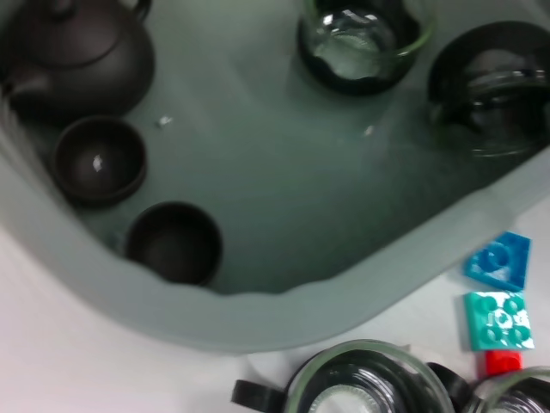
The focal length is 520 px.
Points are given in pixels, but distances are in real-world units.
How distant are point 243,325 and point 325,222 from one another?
8.50 inches

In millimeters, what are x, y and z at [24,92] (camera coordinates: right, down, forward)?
(-123, -59, 265)

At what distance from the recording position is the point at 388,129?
0.328m

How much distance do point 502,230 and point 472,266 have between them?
20.8cm

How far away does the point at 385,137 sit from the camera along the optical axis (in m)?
0.326

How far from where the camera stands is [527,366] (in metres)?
0.290

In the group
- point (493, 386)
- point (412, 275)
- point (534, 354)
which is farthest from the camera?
point (534, 354)

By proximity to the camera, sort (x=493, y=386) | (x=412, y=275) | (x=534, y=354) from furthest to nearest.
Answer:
(x=534, y=354) → (x=493, y=386) → (x=412, y=275)

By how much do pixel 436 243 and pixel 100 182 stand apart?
22.9cm

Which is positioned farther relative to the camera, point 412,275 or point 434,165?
point 434,165

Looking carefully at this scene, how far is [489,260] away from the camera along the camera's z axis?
29.9cm

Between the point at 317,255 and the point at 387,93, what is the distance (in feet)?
0.394

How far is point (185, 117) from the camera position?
314mm

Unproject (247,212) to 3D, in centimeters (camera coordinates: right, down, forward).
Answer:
(-1.2, 0.2, 29.8)

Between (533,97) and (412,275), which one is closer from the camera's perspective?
(412,275)

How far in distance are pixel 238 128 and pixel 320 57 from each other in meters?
0.064

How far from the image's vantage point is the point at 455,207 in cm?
10.1

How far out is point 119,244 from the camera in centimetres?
28.1

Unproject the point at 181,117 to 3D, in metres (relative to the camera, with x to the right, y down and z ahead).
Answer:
(-0.052, -0.055, 0.313)

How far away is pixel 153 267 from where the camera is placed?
0.899 ft

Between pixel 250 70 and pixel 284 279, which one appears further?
pixel 250 70

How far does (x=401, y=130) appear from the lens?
0.329 meters

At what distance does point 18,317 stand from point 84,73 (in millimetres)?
128
